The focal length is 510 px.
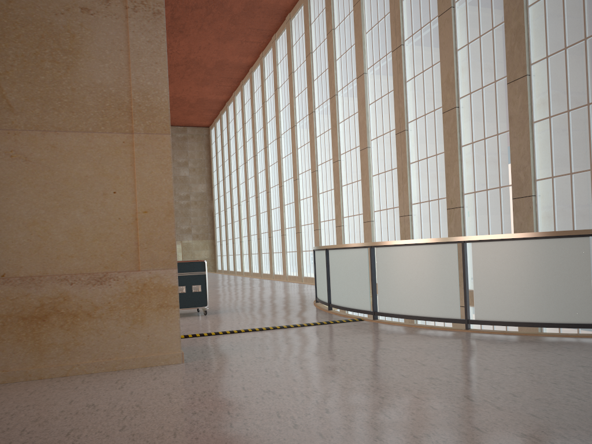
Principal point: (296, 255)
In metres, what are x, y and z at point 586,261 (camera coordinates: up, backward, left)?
(-0.10, -8.47, -4.81)

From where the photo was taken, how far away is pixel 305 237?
108 feet

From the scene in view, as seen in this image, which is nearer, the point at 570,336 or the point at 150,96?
the point at 150,96

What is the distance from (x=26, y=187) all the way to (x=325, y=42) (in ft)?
80.9

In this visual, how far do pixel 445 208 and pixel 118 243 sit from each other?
14101mm

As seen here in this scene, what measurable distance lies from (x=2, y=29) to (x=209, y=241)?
5531 centimetres

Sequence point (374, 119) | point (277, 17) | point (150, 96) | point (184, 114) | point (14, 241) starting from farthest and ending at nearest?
1. point (184, 114)
2. point (277, 17)
3. point (374, 119)
4. point (150, 96)
5. point (14, 241)

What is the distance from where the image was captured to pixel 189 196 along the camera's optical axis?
61325 mm

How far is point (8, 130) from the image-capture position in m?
7.15

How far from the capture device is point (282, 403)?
18.0 feet

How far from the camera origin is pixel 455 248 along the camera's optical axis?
972 centimetres

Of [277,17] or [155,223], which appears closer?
[155,223]

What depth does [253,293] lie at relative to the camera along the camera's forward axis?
69.5 ft

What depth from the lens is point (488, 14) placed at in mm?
16372

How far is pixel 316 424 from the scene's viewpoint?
479 centimetres

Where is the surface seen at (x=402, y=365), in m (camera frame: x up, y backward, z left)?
(-1.51, -7.00, -1.46)

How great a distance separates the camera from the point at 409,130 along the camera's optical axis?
21.0 metres

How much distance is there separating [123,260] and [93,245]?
0.46 metres

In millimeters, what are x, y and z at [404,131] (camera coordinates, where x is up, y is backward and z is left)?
(5108, -21071, -4488)

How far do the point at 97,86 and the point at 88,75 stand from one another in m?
0.19

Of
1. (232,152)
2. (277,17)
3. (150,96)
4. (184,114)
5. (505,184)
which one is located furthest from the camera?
(184,114)

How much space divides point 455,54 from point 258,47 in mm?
24232
